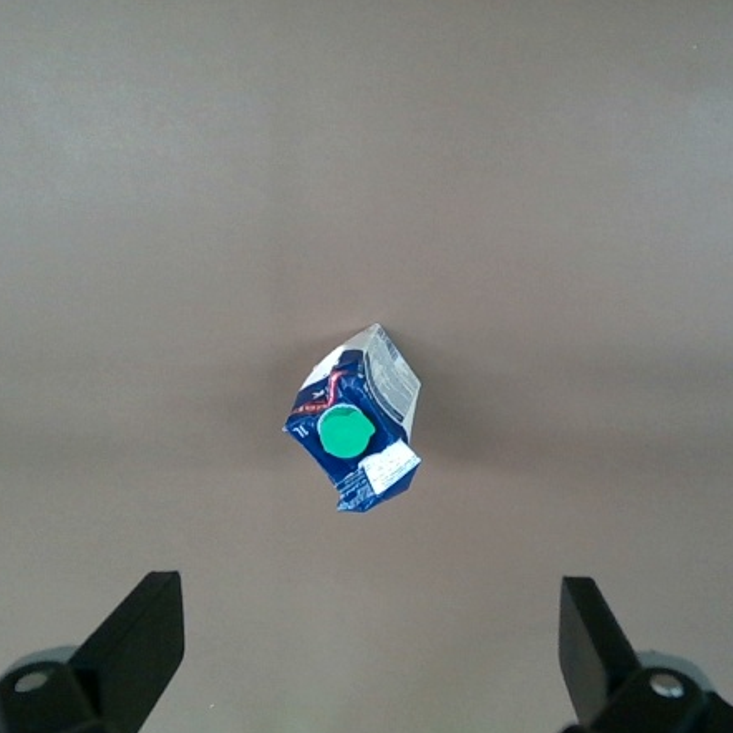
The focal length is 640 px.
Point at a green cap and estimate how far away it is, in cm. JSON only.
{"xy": [344, 430], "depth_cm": 39.9}
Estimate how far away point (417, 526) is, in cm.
62.3
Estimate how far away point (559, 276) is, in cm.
57.0
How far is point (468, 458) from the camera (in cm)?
60.8
